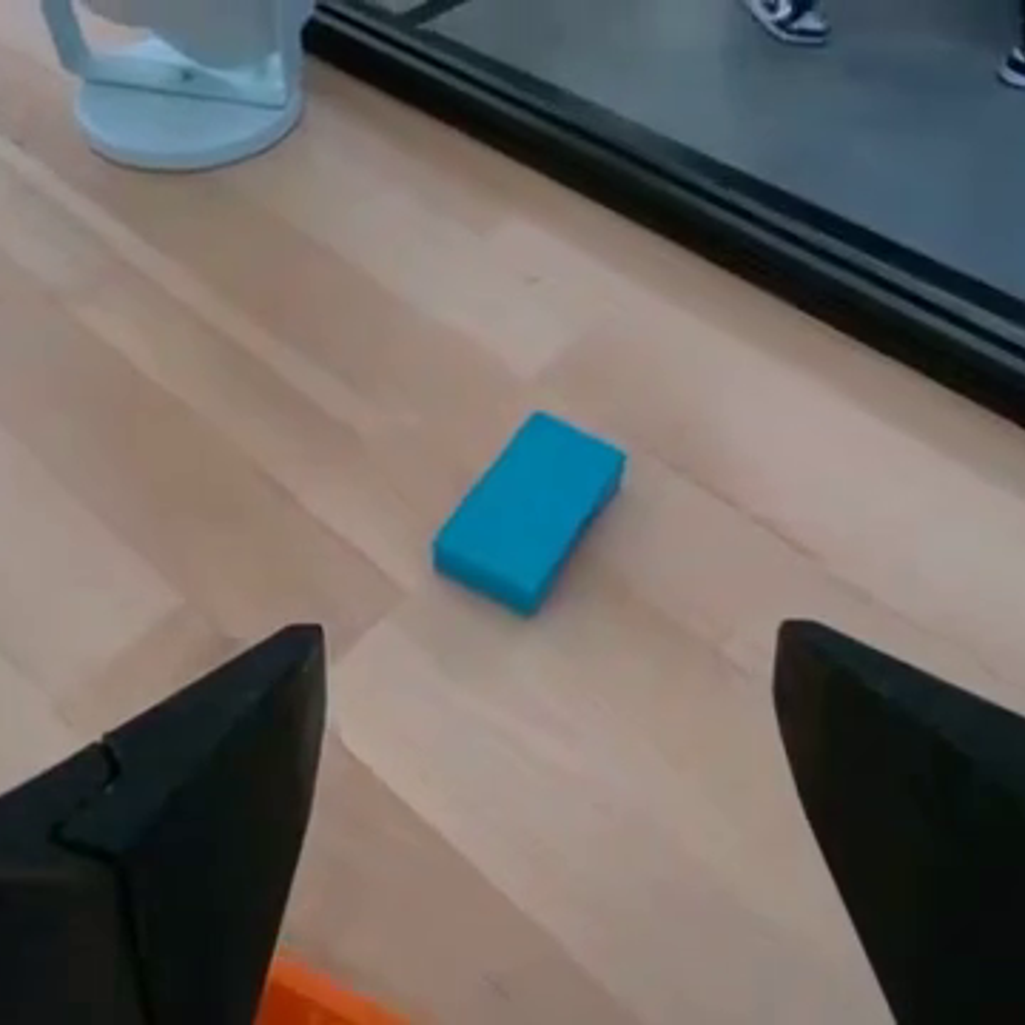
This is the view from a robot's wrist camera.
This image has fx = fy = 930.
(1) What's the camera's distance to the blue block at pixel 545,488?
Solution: 28.3 centimetres or so.
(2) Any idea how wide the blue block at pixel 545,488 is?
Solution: 3.5 centimetres
